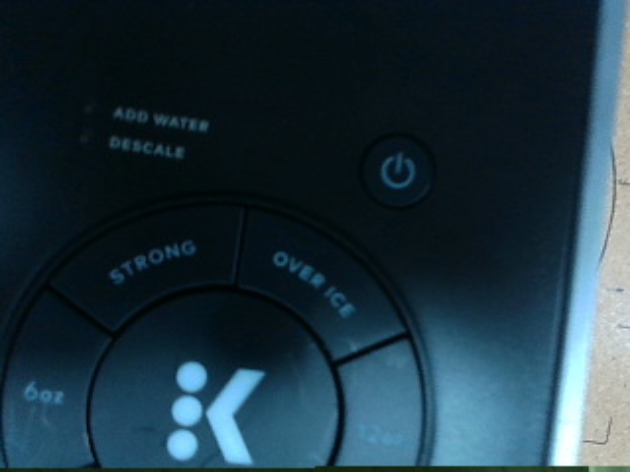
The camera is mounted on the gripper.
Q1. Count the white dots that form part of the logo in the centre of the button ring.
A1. Three dots

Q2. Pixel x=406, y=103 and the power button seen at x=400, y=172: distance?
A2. 0.01 m

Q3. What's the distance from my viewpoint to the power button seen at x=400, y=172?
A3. 0.10 m

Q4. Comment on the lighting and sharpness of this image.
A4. The image is dim and slightly blurry, with a bluish sheen on the right side of the panel.

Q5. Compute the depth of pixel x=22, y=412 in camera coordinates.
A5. 0.09 m

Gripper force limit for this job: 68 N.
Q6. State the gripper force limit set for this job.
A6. 68 N

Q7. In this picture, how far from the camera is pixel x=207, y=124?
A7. 0.10 m

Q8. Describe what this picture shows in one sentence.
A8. A close-up of a dark Keurig-style coffee maker control panel, with a ring of labelled buttons around a K logo, a separate round power button and two indicator labels at the upper left.

